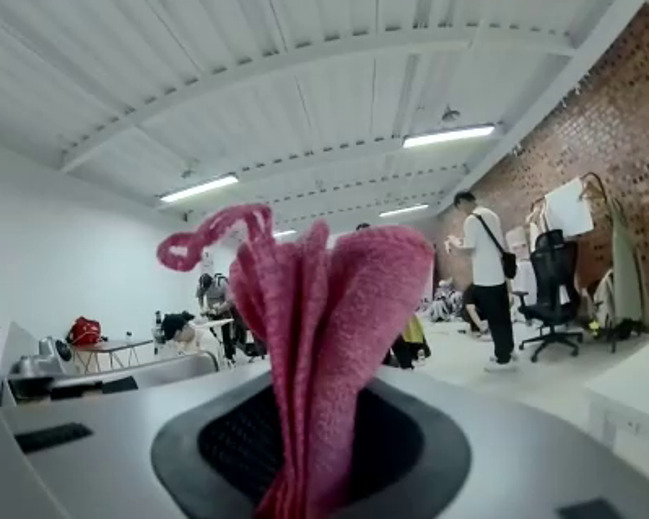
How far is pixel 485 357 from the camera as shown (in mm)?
2331

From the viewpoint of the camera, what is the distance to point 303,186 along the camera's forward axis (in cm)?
444.9

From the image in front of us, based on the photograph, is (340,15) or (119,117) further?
(119,117)

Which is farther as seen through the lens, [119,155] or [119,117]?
[119,155]

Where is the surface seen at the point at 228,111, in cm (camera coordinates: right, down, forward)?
(-99.6, -153.6, 217.4)

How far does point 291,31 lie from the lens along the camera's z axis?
1423 millimetres

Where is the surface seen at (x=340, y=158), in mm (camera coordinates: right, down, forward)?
(242, -1440, 3321)

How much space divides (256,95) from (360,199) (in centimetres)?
390.6

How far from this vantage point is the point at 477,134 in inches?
99.78

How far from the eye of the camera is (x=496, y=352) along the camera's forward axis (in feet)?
6.466

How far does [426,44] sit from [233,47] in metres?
1.563

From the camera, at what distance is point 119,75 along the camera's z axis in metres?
1.338

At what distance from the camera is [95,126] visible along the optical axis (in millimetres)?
1755

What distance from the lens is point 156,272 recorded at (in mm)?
3629

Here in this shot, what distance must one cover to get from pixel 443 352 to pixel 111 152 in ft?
15.706

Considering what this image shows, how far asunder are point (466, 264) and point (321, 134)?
437.9cm

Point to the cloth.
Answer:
(316, 344)

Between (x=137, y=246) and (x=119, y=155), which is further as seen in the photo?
(x=137, y=246)
